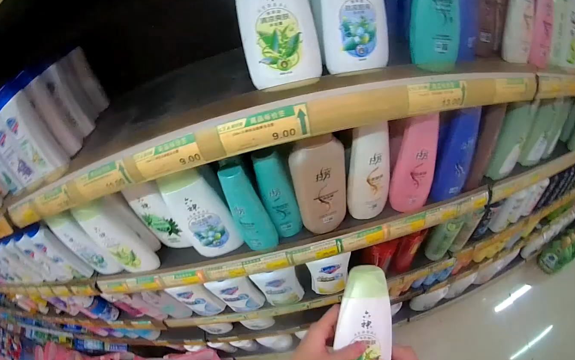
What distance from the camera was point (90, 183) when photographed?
253 millimetres

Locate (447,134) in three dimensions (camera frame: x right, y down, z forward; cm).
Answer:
(25.0, -7.4, 35.2)

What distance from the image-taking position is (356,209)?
44.2 cm

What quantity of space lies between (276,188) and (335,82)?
0.18m

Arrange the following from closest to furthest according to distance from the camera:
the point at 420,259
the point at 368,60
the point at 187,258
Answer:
1. the point at 368,60
2. the point at 187,258
3. the point at 420,259

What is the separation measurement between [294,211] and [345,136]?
0.488 ft

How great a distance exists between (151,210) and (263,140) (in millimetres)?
262

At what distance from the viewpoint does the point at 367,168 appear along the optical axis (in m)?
0.37

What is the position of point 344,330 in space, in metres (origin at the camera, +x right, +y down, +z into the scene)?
(0.065, 0.168, 0.256)

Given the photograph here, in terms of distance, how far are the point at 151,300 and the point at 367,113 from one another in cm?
63.8

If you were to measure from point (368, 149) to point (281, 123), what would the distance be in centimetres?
15.2

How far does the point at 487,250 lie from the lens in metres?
0.79

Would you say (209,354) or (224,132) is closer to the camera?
(224,132)

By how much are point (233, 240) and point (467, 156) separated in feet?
1.41

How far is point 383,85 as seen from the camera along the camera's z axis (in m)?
0.24

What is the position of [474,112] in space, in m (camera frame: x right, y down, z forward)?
(0.278, -0.104, 0.311)

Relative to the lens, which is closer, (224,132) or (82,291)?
(224,132)

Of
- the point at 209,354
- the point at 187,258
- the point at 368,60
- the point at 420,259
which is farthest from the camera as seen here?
the point at 209,354

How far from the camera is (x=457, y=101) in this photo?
0.846 feet

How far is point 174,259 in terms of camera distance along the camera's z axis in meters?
0.46

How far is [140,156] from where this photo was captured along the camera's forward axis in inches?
9.80

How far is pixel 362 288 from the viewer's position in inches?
10.43
